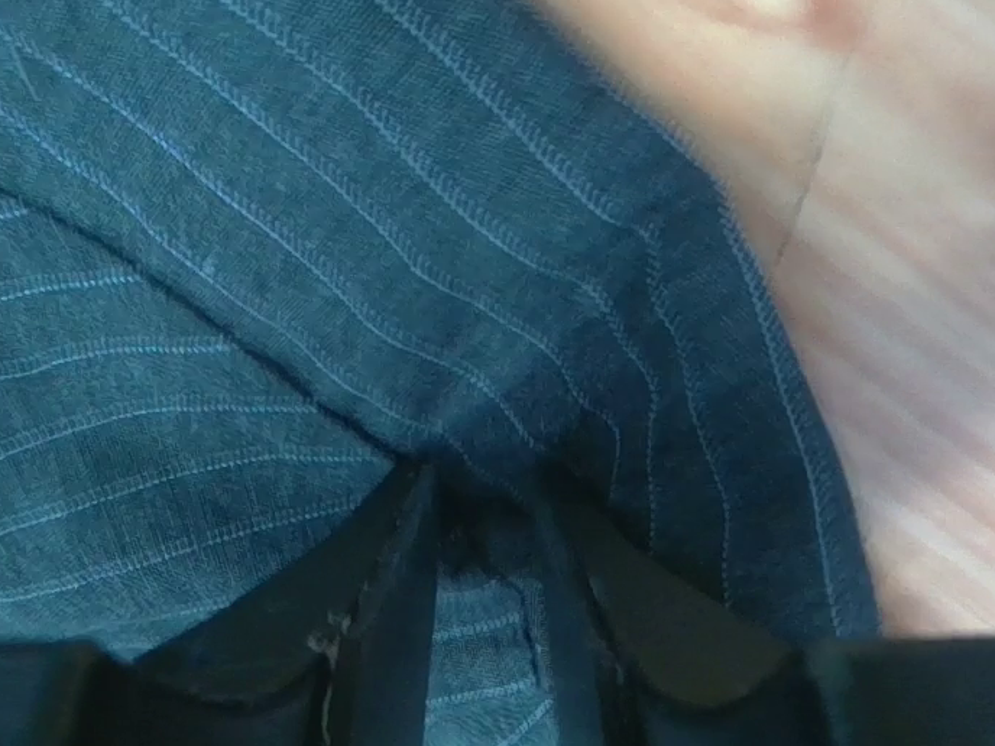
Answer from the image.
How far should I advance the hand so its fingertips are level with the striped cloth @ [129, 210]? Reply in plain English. That'd be 1.8 cm.
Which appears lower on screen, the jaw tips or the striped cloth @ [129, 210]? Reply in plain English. The jaw tips are lower in the camera image.
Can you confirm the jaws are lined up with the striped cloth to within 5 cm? No.
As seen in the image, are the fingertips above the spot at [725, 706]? Yes.
